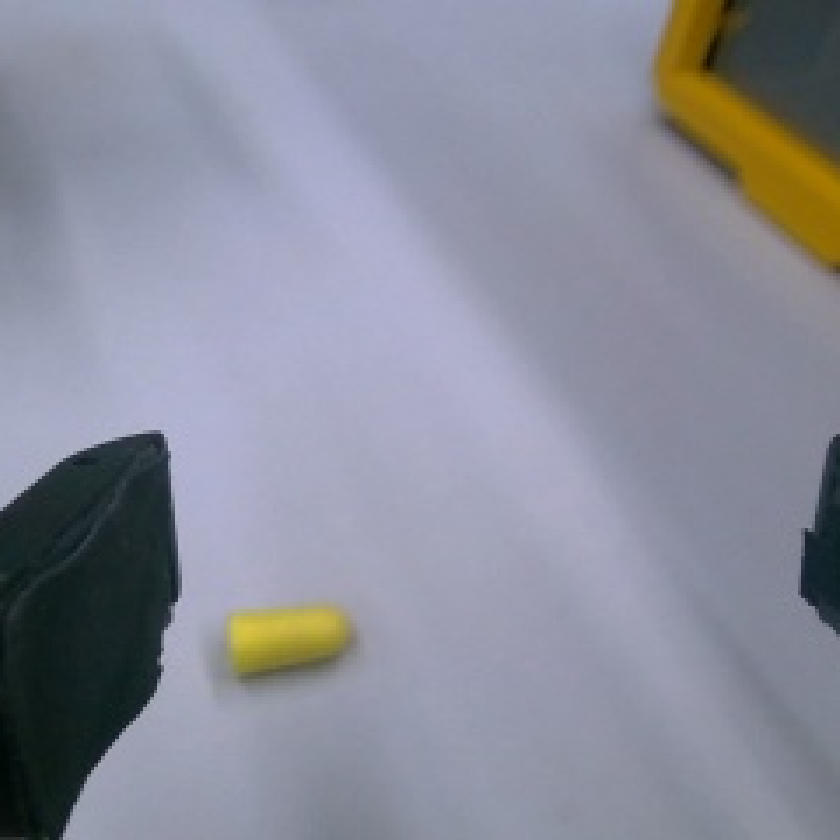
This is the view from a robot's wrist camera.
Input: How much is the width of the earplug? Give it in cm. Digits only.
Output: 1.2
Input: Depth estimate for the earplug, please. Give it in cm. Digits only.
Output: 15.1
Input: What is the true length of the earplug, not its size in pixels? Give it in cm. Digits only.
Output: 2.6
